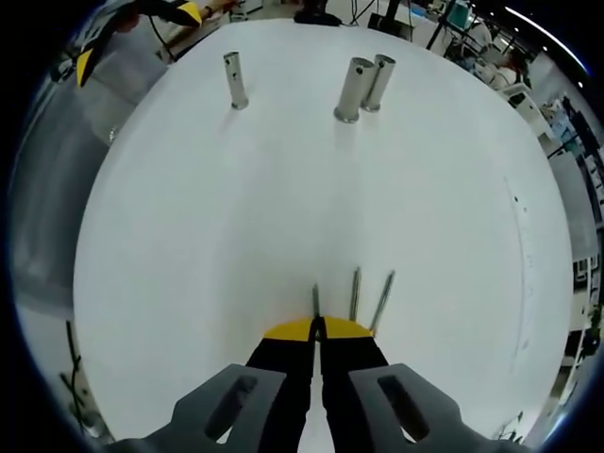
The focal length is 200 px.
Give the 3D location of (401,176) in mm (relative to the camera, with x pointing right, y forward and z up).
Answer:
(78, 159, 47)

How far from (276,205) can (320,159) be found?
0.175ft

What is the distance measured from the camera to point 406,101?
0.196 m

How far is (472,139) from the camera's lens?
7.75 inches

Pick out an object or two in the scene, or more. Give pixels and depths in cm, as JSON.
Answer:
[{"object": "broad white tabletop", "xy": [218, 217], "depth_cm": 13.5}, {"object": "thin grey metal cotter pin", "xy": [316, 300], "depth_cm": 12.5}]

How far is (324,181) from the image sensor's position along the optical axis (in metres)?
0.150

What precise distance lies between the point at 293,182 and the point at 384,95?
17.1 cm

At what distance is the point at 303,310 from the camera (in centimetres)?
12.3

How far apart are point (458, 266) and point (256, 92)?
266 mm

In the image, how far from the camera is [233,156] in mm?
150

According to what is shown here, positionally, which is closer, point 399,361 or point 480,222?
point 399,361

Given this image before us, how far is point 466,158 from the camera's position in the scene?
0.594 feet

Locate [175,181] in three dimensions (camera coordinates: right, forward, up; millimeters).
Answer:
(-118, 139, 42)

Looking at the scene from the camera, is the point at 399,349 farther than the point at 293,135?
No

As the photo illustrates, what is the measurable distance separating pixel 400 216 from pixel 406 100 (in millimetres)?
171

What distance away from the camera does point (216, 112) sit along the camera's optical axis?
0.164 metres

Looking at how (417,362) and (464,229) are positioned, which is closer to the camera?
(417,362)

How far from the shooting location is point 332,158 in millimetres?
157
